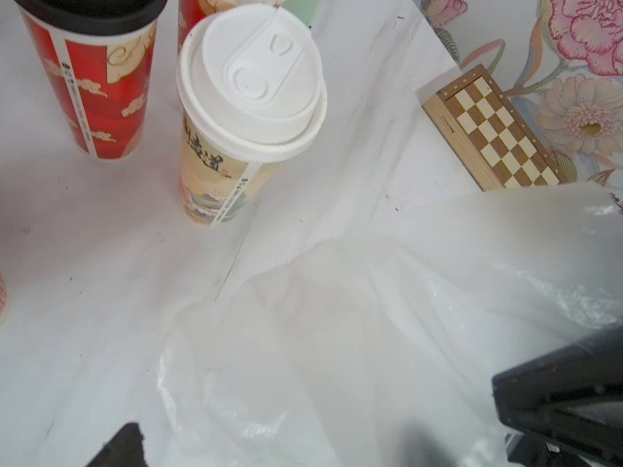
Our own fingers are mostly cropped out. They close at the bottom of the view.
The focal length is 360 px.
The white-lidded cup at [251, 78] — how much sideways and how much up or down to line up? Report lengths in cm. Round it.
1cm left; 7cm up.
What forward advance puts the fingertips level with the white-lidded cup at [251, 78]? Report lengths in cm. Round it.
14cm.
